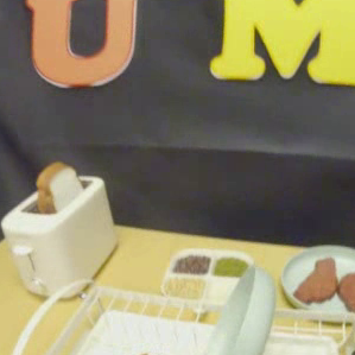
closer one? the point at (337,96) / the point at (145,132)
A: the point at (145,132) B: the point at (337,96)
B: the point at (337,96)
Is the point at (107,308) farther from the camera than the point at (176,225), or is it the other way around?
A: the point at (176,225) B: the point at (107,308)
A: the point at (176,225)
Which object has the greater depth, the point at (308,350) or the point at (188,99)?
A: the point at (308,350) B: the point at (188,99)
B: the point at (188,99)
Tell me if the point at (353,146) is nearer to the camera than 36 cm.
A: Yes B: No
B: No
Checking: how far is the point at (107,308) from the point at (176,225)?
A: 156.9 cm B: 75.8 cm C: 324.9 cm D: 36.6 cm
D: 36.6 cm
